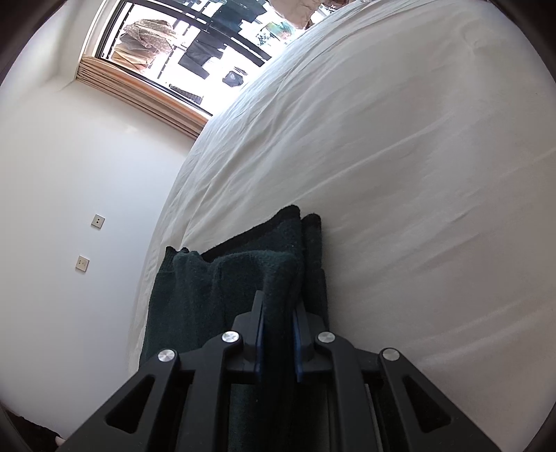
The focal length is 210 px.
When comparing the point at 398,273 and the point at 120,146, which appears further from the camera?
the point at 120,146

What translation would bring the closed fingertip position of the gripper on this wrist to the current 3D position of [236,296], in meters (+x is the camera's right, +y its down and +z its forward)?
(-0.029, 0.003, 0.015)

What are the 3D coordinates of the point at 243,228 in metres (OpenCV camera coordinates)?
(-0.033, -0.011, 0.207)

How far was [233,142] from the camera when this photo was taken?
38.5 centimetres

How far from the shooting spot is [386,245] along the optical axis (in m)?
0.10

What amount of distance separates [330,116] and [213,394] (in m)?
0.22

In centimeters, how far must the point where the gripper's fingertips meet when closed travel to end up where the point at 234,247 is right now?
7.0

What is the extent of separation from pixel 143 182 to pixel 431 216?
2.04 m

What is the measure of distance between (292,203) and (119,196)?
1.81m

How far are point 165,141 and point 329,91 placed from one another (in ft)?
7.81

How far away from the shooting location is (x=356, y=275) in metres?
0.10

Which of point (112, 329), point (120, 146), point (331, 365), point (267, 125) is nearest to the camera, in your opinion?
point (331, 365)

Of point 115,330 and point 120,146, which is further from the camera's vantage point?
point 120,146

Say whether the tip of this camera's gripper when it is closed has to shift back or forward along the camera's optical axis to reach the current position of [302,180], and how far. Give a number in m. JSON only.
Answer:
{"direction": "forward", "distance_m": 0.040}

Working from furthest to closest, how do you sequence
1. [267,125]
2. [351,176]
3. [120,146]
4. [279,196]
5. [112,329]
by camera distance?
[120,146] → [112,329] → [267,125] → [279,196] → [351,176]

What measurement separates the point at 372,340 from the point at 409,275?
0.110 feet

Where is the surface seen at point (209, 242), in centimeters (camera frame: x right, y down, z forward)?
(-8.3, 0.3, 25.5)

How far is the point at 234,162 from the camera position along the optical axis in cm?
31.9

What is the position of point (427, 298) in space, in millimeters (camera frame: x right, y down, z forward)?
(63, 25, 72)

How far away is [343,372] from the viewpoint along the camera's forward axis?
5.8 cm

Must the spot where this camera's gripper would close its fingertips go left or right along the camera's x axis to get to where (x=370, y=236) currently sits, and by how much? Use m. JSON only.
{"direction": "right", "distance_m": 0.048}

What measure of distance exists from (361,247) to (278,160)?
0.14 meters

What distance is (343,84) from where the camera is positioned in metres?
0.18

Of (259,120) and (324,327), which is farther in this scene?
(259,120)

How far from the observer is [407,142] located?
10.4cm

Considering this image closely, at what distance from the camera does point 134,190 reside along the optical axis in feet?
4.95

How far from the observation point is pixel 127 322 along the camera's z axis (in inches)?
42.63
